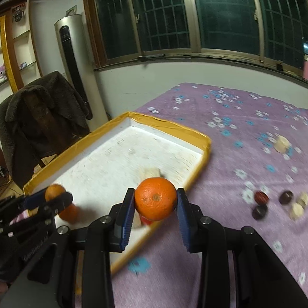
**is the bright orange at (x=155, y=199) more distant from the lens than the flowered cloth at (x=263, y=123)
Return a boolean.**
false

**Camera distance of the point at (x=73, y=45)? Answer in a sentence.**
The range from the camera to the point at (x=73, y=45) is 108.1 centimeters.

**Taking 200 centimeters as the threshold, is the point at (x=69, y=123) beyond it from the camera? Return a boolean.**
false

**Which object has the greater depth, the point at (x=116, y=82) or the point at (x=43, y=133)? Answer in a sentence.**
From the camera's viewpoint, the farther of the point at (x=116, y=82) and the point at (x=43, y=133) is the point at (x=116, y=82).

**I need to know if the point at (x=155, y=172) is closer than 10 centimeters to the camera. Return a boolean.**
false

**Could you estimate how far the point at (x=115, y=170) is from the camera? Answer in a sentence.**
Along the camera's viewing axis, the point at (x=115, y=170) is 25.9 centimeters out.

